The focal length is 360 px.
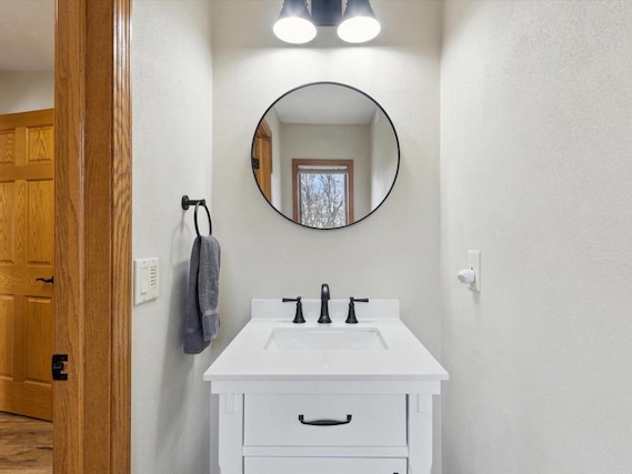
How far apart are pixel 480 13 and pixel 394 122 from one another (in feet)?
1.71

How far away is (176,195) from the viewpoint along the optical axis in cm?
121

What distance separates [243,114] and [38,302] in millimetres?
2014

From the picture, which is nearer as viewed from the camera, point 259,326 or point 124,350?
point 124,350

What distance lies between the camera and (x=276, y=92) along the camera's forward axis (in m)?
1.61

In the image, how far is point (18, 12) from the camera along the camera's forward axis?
2087 millimetres

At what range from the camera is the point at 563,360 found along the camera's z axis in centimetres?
74

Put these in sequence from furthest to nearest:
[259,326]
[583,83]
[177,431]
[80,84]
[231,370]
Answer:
1. [259,326]
2. [177,431]
3. [231,370]
4. [80,84]
5. [583,83]

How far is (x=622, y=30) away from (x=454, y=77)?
86 cm

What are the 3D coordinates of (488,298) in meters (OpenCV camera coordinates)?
(0.54, 0.19, 1.11)

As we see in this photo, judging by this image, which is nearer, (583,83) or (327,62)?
(583,83)

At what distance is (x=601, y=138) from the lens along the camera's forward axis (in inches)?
25.3

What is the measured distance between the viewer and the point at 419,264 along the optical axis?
1.61 m

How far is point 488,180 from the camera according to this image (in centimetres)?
111

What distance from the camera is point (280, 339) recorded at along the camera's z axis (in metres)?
1.47

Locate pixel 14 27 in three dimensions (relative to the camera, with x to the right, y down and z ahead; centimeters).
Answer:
(-181, -126, 222)

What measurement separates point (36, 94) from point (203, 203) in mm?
2409

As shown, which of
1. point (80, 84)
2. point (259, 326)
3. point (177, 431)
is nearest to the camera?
point (80, 84)

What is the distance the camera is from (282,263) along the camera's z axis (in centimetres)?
162

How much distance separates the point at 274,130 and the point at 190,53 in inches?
17.3

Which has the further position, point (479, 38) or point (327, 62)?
point (327, 62)

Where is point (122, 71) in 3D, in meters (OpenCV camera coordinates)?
(-0.46, -0.39, 0.87)

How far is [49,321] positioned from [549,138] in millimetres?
2910
